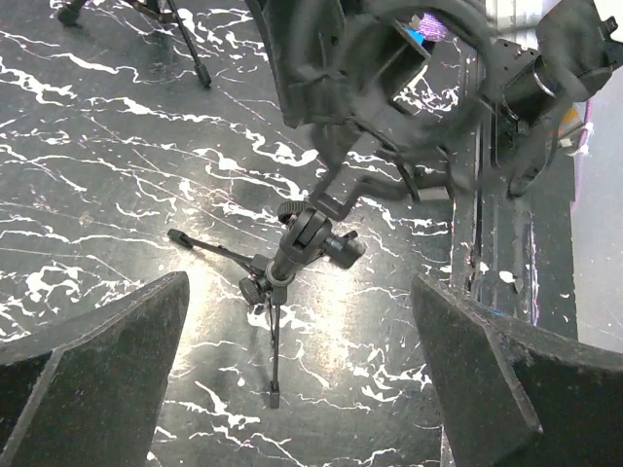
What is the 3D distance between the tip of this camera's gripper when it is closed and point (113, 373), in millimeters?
75

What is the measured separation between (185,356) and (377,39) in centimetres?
28.6

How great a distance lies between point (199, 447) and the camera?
0.316 m

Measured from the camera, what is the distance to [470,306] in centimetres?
10.6

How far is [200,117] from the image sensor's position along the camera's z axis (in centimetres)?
39.9

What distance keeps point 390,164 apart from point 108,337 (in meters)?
0.383

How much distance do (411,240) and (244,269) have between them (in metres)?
0.179

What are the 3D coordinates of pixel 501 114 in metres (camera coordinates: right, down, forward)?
(0.249, -0.154, 0.476)

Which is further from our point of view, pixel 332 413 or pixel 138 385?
pixel 332 413

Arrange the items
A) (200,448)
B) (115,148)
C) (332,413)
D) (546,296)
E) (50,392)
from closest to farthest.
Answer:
(50,392)
(200,448)
(332,413)
(115,148)
(546,296)

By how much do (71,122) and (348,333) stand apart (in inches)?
13.37

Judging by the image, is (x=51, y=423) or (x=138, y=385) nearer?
(x=51, y=423)

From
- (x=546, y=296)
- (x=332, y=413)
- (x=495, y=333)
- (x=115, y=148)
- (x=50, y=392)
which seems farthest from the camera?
(x=546, y=296)

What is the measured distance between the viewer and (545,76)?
41.7cm

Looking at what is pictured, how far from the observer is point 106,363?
0.088 m

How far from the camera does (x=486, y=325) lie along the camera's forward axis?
3.67 inches

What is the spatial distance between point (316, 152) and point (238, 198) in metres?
0.101

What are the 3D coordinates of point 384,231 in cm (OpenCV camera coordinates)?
(8.6, -0.6, 40.5)

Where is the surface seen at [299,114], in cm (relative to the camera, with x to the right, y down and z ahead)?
(-0.4, -8.8, 27.5)

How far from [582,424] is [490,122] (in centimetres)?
48.8

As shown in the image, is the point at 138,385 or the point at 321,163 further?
the point at 321,163

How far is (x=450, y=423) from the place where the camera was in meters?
0.112

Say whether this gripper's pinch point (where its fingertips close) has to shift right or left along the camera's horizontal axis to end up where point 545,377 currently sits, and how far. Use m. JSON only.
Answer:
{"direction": "right", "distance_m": 0.046}

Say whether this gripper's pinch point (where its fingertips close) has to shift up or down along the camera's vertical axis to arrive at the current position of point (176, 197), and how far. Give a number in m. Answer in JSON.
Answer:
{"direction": "up", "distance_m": 0.056}

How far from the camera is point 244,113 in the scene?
411 mm

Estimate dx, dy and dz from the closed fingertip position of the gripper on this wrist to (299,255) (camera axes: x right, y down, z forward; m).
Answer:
(-0.001, -0.007, 0.071)

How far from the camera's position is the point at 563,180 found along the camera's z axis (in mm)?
474
